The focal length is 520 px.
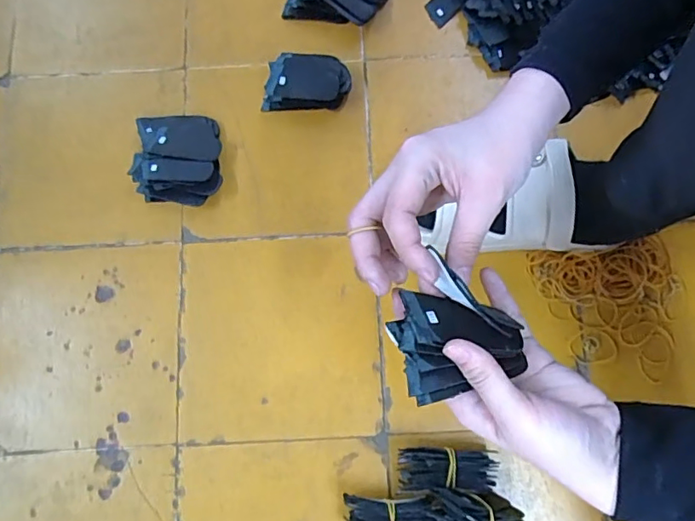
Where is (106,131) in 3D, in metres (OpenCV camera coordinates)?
(-0.261, -0.140, 0.562)

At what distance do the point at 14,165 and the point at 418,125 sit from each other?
436 millimetres

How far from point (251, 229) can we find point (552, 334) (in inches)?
12.74

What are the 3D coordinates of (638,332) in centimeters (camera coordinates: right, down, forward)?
(28.9, 7.1, 51.3)

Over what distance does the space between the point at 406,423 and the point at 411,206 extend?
286mm

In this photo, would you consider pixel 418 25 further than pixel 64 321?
Yes

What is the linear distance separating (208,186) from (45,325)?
0.21m

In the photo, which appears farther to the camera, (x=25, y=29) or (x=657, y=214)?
(x=25, y=29)

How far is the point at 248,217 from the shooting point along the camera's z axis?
1.762ft

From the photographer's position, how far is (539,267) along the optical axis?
1.702 ft

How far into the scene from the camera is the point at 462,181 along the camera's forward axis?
0.954ft

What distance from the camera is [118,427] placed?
1.626 feet

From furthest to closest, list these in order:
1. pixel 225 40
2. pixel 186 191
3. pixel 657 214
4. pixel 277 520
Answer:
pixel 225 40 > pixel 186 191 > pixel 277 520 > pixel 657 214

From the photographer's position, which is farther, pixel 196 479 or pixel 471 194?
pixel 196 479

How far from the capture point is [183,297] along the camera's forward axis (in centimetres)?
51.9

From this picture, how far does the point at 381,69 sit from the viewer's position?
572 millimetres

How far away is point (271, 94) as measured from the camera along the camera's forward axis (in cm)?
54.0

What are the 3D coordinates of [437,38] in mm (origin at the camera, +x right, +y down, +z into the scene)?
(101, -249, 579)

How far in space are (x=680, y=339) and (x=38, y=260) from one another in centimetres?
65.1

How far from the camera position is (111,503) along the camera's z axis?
48.1 cm

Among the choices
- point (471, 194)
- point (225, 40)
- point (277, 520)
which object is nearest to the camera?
point (471, 194)

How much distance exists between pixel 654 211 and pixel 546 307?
0.598ft

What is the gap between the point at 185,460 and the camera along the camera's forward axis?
1.603 ft
